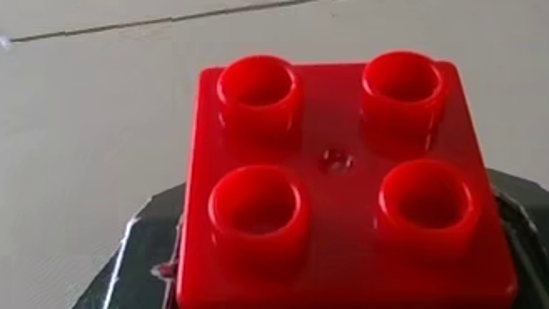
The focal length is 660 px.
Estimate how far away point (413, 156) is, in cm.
7.2
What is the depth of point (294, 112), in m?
0.072
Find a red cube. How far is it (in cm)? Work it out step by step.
Location: (347, 276)
Opposite edges: (181, 246), (505, 238)
Size in pixels = √((505 - 181)² + (246 - 238)²) = 324 px
True size ≈ 3.2 cm
Distance = focal length × true size / size in pixels = 660 × 3.2 / 324 = 6.5 cm
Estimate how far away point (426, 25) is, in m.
0.179
